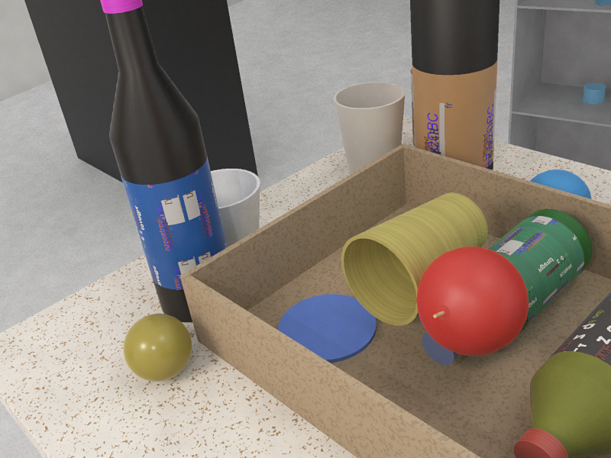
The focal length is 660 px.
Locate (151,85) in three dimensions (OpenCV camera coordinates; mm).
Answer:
(-122, -113, 518)

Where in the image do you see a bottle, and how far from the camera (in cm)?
(160, 160), 53.1 cm

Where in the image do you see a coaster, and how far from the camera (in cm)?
[330,326], 58.3 cm

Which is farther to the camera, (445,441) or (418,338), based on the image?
(418,338)

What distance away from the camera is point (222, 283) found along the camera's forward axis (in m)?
0.59

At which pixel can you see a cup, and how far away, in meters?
(414, 248), 0.502 meters

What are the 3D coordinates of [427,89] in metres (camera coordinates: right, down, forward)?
(0.126, -0.144, 0.679)

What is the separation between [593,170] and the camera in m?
0.77

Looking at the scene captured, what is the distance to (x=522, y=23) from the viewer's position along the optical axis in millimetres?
1666

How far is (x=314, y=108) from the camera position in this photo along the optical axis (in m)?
2.68

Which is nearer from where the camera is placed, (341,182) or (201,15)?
(341,182)

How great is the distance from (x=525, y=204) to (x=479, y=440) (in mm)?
254

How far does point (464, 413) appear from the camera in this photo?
0.49 metres

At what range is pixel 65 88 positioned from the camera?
230.1cm

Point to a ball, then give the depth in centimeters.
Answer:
[157, 347], 52.7 centimeters

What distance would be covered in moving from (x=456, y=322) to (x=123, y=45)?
322 mm

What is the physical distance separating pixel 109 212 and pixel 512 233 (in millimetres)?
1772

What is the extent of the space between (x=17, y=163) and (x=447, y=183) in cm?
227.2

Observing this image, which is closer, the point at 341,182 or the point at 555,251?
the point at 555,251

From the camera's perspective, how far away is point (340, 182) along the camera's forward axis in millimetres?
664

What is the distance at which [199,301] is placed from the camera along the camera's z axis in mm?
552
